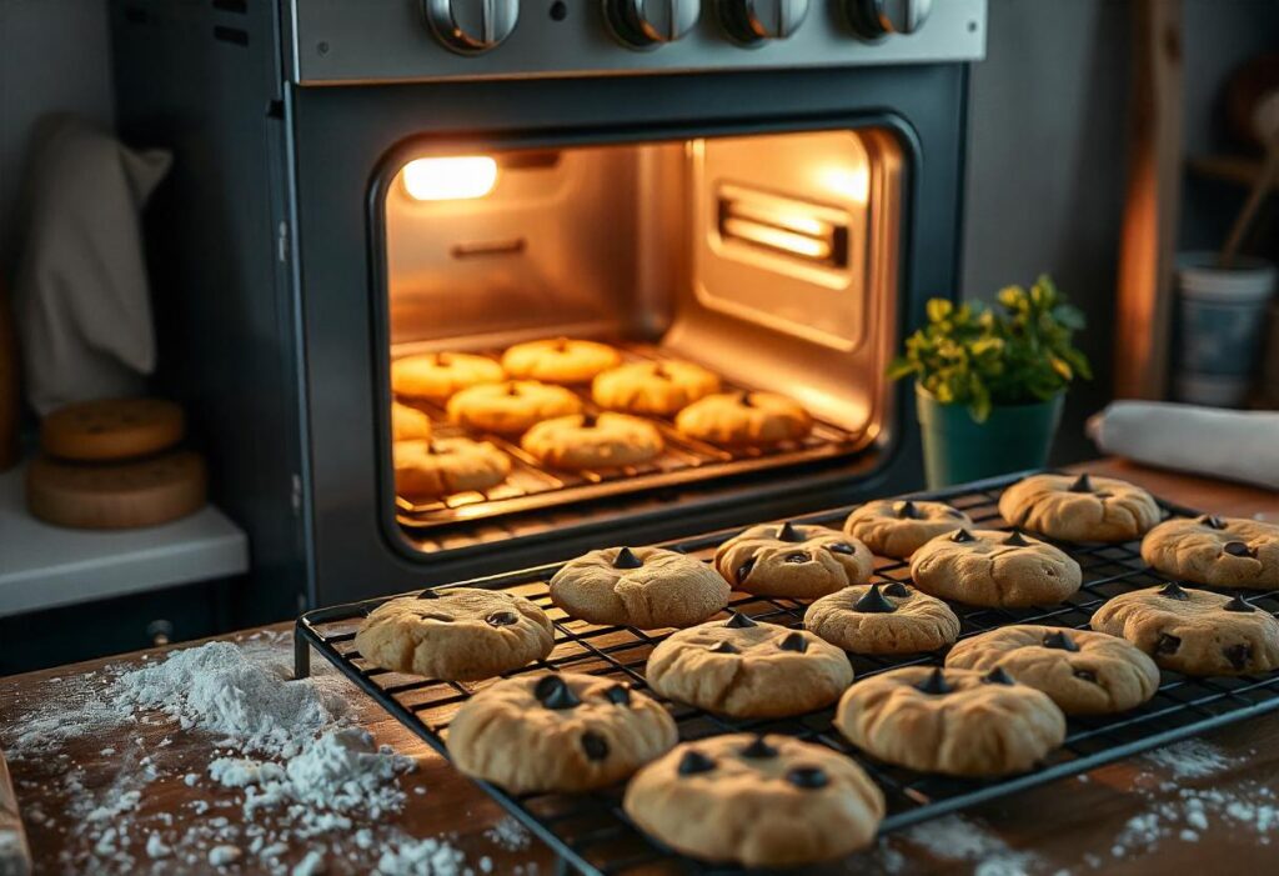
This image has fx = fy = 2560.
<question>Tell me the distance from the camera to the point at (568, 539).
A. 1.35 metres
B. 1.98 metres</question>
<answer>A</answer>
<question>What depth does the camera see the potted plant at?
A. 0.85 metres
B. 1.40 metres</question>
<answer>B</answer>
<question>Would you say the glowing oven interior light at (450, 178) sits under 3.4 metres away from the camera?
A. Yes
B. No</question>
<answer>A</answer>
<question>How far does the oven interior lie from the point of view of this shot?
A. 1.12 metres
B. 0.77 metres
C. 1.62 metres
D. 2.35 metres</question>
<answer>C</answer>
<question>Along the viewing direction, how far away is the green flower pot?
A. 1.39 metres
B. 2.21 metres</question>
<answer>A</answer>
